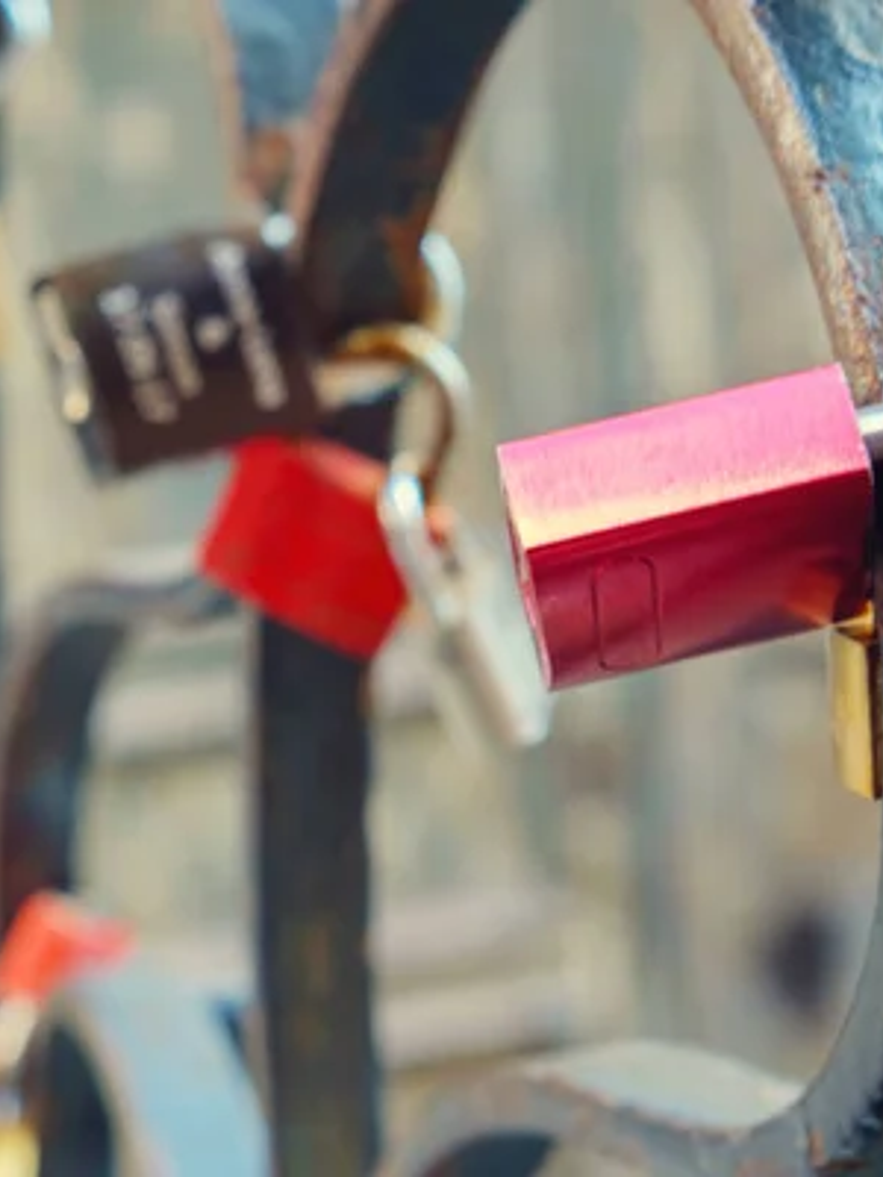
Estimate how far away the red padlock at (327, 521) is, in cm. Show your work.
Endpoints: (435, 333), (262, 612)
Actual size ≈ 5.1 cm
Size in the image = √((435 − 262)² + (612 − 333)²) = 328 px
Focal length ≈ 4180 px
Distance from the camera = focal length × actual size / size in the image = 4180 × 5.1 / 328 = 65.0 cm
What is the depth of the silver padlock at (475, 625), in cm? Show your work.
Endpoints: (405, 467), (534, 745)
Actual size ≈ 4.6 cm
Size in the image = √((534 − 405)² + (745 − 467)²) = 306 px
Distance from the camera = focal length × actual size / size in the image = 4180 × 4.6 / 306 = 62.8 cm
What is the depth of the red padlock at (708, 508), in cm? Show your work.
Endpoints: (515, 572), (872, 484)
Actual size ≈ 4.4 cm
Size in the image = √((872 − 515)² + (572 − 484)²) = 368 px
Distance from the camera = focal length × actual size / size in the image = 4180 × 4.4 / 368 = 50.0 cm
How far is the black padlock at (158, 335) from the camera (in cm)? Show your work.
Endpoints: (48, 370), (302, 313)
Actual size ≈ 4.0 cm
Size in the image = √((302 − 48)² + (370 − 313)²) = 260 px
Distance from the camera = focal length × actual size / size in the image = 4180 × 4.0 / 260 = 64.3 cm
